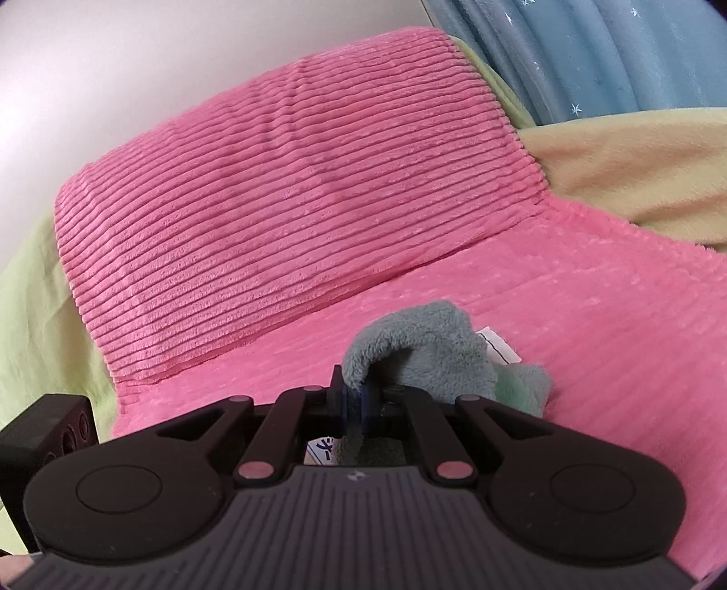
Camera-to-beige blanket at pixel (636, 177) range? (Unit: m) 0.316 m
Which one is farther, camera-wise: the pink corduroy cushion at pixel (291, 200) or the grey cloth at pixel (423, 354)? the pink corduroy cushion
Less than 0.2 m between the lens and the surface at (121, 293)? no
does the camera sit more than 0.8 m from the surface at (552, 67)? no
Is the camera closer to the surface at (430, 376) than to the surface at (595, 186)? yes
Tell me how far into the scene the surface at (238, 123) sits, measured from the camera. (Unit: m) 0.487 m
